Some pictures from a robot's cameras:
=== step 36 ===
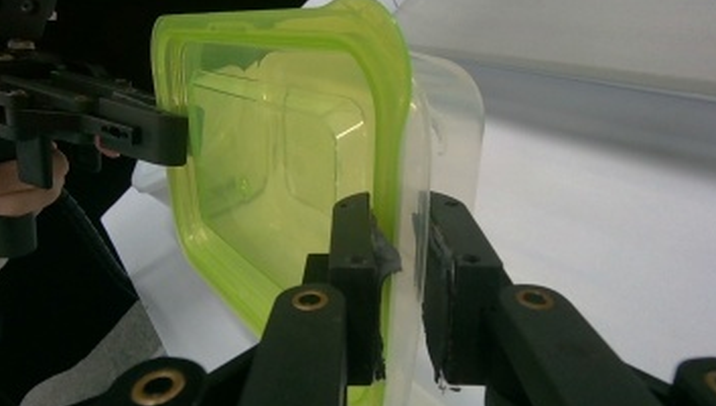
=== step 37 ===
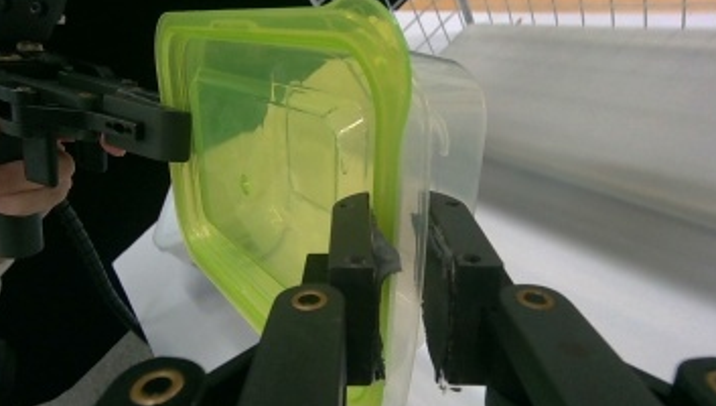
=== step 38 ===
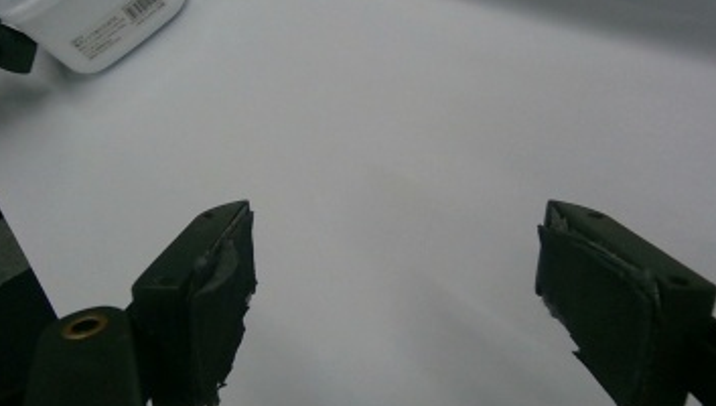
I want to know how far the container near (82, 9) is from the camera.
Roughly 290mm
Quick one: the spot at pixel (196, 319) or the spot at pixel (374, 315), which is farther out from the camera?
The spot at pixel (374, 315)
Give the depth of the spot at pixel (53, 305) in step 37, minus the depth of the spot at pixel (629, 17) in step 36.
888mm
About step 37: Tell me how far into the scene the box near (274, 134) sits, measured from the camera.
Roughly 168mm
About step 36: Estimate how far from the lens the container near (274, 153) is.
Roughly 169mm
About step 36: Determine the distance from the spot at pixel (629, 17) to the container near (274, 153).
Roughly 234mm
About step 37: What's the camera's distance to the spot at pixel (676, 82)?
Roughly 301mm
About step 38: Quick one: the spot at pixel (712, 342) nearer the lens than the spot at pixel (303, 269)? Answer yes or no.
Yes
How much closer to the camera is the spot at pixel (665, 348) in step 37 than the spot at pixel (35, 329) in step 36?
956mm
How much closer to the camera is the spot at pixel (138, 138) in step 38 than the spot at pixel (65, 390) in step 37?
1010mm
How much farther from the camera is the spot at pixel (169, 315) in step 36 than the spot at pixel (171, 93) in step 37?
161mm
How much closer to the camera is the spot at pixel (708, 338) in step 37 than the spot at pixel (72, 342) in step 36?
1038mm
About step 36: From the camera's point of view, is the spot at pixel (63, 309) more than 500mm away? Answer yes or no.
Yes
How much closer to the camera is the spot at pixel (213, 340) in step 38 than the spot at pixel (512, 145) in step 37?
263mm
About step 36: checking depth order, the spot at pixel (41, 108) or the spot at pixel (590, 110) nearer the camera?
The spot at pixel (41, 108)
